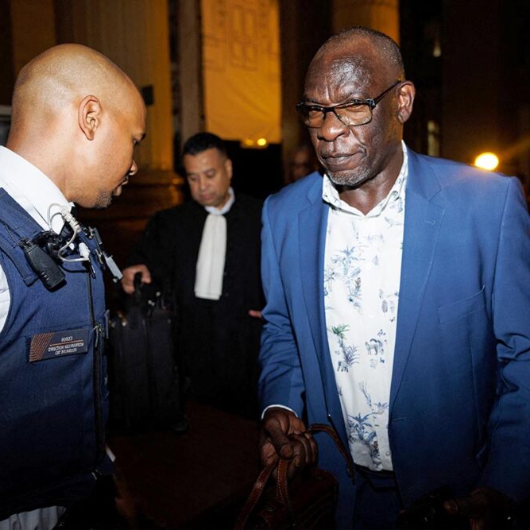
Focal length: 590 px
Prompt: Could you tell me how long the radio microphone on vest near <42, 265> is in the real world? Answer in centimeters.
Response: 7.2 cm

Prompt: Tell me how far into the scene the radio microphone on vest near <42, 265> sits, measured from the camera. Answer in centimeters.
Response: 73.5 cm

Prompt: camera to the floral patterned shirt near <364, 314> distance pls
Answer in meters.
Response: 0.943 m

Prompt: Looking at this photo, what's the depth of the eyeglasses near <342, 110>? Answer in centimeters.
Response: 93.2 cm

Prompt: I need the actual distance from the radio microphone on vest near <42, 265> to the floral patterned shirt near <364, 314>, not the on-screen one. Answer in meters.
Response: 0.486 m

